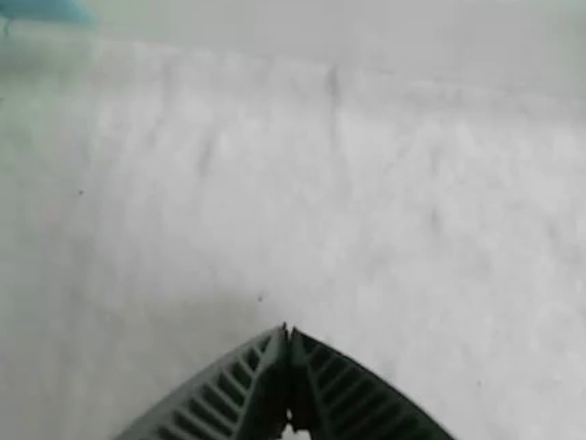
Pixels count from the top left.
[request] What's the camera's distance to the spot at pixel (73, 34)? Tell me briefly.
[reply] From where the picture was taken, the spot at pixel (73, 34) is about 6.7 in away.
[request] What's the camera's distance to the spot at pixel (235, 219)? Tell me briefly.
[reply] From where the picture was taken, the spot at pixel (235, 219) is about 6.4 in away.
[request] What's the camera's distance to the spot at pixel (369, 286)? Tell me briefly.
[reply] From where the picture was taken, the spot at pixel (369, 286) is about 6.2 in away.
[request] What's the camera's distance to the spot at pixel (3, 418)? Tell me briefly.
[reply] From where the picture was taken, the spot at pixel (3, 418) is about 6.3 in away.
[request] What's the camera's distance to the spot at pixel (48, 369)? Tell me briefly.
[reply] From where the picture was taken, the spot at pixel (48, 369) is about 6.3 in away.
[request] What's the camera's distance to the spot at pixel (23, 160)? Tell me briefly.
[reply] From where the picture was taken, the spot at pixel (23, 160) is about 6.5 in away.
